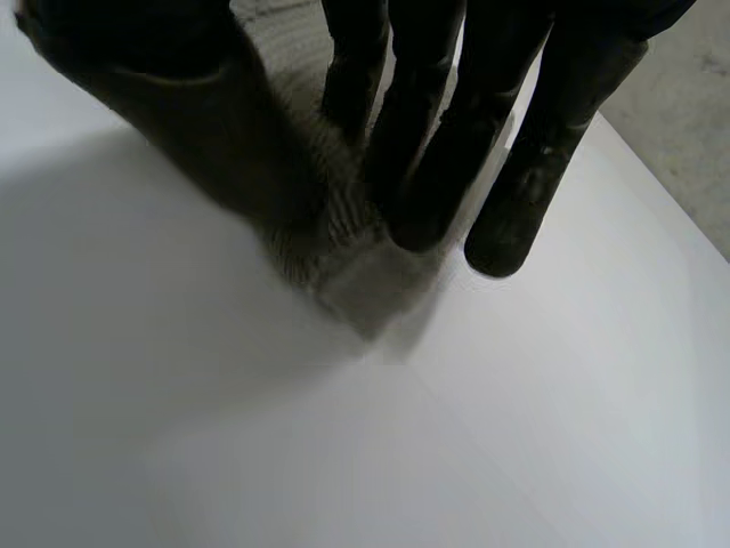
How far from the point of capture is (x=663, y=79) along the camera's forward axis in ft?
1.66

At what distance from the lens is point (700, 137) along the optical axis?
0.51 metres

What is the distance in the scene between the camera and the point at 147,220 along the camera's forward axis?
0.606 feet

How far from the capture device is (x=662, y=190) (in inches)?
20.92

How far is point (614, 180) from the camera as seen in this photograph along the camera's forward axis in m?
0.46

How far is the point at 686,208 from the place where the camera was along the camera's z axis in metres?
0.55

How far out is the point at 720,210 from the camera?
0.53 metres

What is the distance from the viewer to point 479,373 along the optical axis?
245 mm

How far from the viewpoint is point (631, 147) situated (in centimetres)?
55.0
